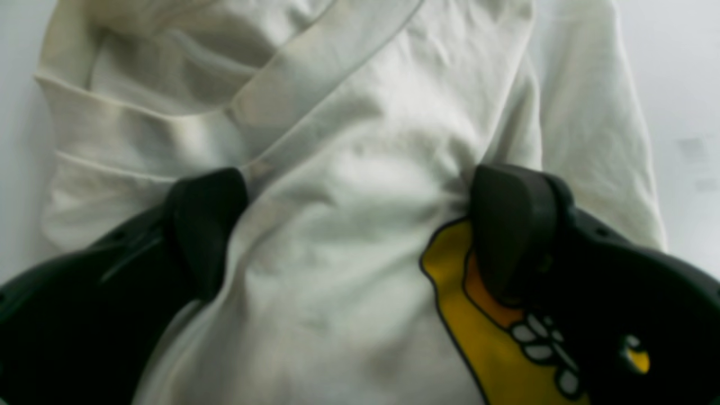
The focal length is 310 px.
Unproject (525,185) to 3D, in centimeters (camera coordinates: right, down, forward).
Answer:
(3.7, -0.5, 7.1)

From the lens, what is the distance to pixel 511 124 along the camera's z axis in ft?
0.344

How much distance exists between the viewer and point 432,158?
0.098 metres

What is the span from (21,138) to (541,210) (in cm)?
22.3

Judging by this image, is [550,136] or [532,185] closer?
[532,185]

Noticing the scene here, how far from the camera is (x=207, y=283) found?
8.1 cm

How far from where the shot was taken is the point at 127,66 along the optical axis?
0.117 m

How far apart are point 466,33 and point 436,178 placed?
0.054 meters

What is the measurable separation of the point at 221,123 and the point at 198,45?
1.26 inches

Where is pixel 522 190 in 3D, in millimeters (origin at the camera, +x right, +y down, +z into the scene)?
(37, -3, 71)

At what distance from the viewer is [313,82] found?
0.337ft

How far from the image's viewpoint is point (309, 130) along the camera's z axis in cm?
10.0

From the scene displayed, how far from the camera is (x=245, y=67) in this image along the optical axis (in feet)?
0.364

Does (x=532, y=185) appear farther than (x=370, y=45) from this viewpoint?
No

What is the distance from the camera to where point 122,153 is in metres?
0.107
